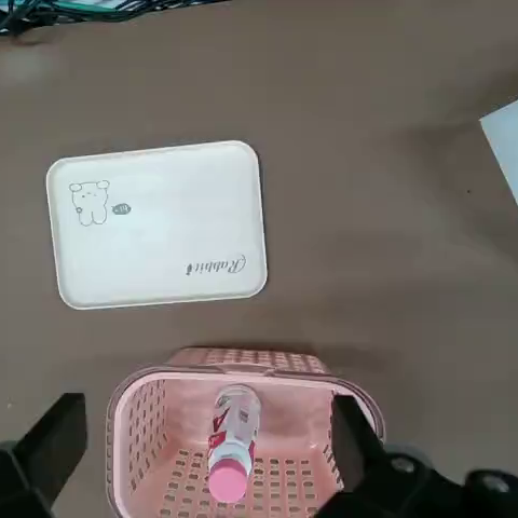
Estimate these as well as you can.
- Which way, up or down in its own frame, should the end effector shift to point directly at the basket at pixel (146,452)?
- down
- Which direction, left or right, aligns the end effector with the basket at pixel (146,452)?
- left
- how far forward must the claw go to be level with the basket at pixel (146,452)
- about 35.6 centimetres
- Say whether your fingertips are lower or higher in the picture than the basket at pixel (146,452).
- higher
